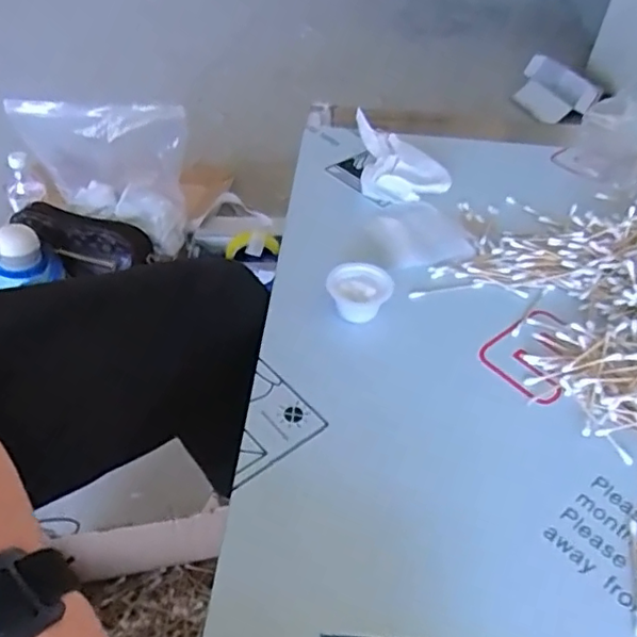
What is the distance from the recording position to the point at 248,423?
1.503 ft

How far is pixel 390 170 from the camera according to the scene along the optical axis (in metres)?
0.658

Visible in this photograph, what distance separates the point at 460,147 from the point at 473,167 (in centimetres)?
2.9

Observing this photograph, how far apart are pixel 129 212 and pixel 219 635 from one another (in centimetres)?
87.9

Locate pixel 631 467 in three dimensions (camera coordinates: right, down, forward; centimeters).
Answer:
(21.5, 10.2, 44.1)

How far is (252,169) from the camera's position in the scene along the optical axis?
1.677 meters

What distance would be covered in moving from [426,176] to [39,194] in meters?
0.809

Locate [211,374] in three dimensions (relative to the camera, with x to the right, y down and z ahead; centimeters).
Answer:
(-10.5, 5.5, 62.6)

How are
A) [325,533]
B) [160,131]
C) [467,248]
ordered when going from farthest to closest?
[160,131], [467,248], [325,533]

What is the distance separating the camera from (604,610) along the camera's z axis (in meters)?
0.376

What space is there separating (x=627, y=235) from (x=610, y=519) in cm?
27.5

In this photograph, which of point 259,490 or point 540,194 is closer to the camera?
point 259,490

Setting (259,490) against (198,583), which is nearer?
(259,490)

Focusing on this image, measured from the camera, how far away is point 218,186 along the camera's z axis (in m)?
1.409

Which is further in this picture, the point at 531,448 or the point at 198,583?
the point at 198,583

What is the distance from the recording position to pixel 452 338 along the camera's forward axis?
21.09 inches

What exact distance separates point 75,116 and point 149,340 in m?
0.561

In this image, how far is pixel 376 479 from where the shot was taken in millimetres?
449

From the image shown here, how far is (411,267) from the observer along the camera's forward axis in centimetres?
58.0

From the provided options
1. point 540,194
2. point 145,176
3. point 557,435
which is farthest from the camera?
point 145,176

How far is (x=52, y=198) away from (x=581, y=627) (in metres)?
1.118

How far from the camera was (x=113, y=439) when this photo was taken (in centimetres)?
64.9

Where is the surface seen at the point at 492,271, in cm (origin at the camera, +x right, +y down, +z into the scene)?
(15.8, -4.3, 57.7)
